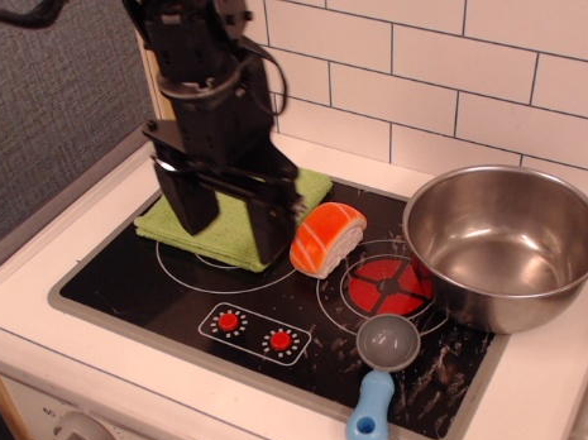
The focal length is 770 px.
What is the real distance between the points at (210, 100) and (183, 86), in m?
0.01
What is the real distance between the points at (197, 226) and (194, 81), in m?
0.11
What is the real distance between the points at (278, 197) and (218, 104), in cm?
5.5
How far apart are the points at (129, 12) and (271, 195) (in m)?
0.11
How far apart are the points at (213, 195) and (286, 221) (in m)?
0.07
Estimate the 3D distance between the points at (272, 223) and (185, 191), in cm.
6.8
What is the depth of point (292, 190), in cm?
38.8
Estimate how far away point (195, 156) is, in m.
0.40
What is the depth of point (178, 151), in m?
0.41
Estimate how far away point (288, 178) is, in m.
0.38
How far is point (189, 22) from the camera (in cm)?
33.9
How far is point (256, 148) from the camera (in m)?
0.40
